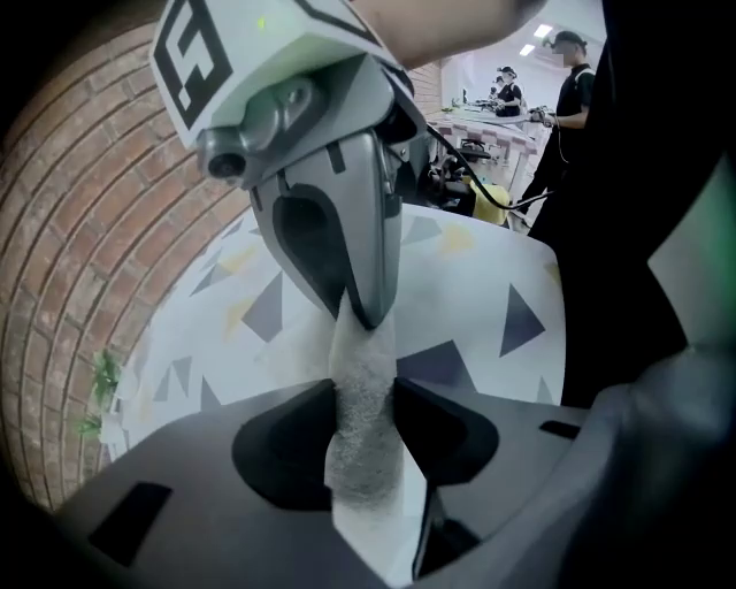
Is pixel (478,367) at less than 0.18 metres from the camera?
yep
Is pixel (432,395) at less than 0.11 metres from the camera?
yep
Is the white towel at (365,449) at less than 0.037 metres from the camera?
nope
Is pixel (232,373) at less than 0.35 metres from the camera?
yep
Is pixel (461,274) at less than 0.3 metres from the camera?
yep
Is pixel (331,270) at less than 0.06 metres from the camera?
nope
